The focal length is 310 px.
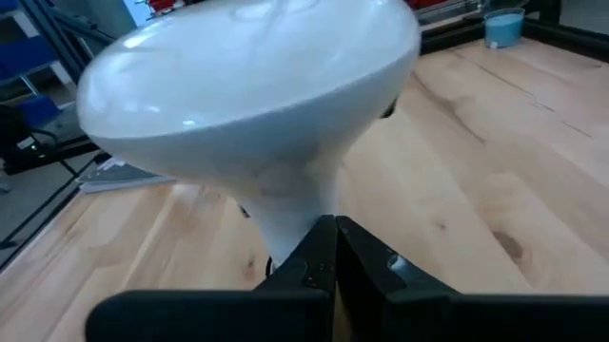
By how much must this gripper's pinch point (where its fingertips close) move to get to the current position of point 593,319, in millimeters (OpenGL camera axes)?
(22, 1, 74)

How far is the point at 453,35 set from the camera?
19.56 inches

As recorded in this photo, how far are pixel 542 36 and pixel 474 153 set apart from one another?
0.921ft

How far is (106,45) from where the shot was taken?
48.5 cm

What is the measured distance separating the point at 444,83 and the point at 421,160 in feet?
0.581

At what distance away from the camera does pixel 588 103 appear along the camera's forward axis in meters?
0.288

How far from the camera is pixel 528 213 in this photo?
0.675ft

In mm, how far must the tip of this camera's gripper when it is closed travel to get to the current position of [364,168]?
199

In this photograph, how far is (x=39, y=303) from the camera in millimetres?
269

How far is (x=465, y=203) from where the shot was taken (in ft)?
0.751

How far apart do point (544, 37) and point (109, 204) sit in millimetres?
611

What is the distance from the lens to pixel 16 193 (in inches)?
94.41

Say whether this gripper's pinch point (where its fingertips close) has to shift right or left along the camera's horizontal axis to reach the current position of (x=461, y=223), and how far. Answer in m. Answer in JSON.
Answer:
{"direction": "right", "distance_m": 0.097}

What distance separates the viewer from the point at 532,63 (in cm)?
38.4

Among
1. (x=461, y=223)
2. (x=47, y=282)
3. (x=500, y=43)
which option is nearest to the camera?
(x=461, y=223)

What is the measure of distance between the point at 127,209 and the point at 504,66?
19.72 inches

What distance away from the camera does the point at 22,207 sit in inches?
83.94

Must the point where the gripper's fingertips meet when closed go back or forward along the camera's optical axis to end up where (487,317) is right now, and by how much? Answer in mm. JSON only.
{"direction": "back", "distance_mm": 74}

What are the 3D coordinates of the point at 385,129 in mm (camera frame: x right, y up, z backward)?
(90, 46, -351)

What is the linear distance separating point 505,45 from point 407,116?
22.2cm

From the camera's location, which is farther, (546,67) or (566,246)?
(546,67)

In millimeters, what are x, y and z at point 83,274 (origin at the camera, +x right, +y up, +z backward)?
(-208, -97, -287)

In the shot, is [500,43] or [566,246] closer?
[566,246]

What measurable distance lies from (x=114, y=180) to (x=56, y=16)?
0.872 feet

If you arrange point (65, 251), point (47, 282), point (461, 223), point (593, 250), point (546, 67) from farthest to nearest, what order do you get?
point (546, 67)
point (65, 251)
point (47, 282)
point (461, 223)
point (593, 250)

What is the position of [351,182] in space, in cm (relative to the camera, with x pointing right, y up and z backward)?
(4.2, -1.2, -28.9)

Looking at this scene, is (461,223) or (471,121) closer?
(461,223)
